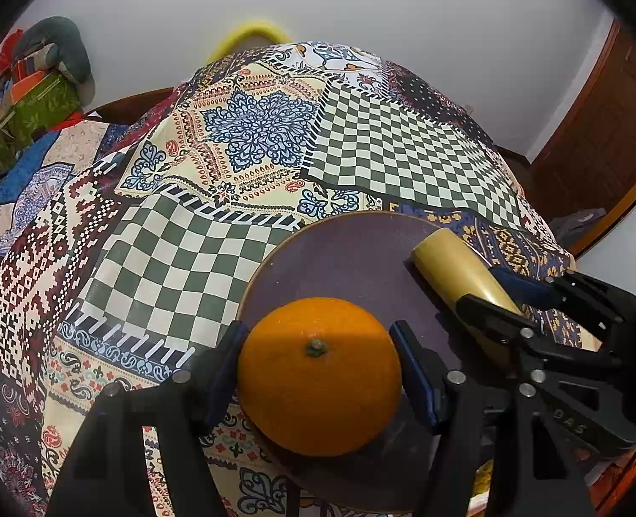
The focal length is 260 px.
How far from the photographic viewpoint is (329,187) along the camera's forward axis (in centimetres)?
21.5

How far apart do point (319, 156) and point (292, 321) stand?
0.185 metres

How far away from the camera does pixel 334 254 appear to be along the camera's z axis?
161mm

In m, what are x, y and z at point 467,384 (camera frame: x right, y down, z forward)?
(0.047, 0.040, 0.065)

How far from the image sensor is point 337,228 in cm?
17.1

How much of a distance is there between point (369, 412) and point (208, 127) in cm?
26.6

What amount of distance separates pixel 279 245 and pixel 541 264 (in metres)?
0.254

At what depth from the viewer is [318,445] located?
0.240 feet

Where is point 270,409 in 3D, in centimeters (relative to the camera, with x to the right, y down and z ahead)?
(-1.6, 5.0, 7.5)

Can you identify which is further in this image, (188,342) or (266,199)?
(266,199)

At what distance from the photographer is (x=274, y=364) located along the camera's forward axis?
0.265ft

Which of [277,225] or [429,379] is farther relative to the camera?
[277,225]

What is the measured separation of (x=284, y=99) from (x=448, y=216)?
0.217 metres

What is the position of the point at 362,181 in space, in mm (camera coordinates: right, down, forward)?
(40, -69, 224)

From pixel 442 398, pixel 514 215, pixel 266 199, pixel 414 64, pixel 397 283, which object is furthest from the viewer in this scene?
pixel 414 64

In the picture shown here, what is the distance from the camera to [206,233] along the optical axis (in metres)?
0.166

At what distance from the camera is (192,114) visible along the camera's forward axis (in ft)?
0.699

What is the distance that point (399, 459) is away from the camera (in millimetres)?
99

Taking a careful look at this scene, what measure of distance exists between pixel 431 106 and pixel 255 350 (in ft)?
1.423

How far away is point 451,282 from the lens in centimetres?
13.9

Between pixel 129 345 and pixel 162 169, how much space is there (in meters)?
0.156

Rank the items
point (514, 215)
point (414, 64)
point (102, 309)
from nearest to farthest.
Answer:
point (102, 309) < point (514, 215) < point (414, 64)

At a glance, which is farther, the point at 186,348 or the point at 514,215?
the point at 514,215
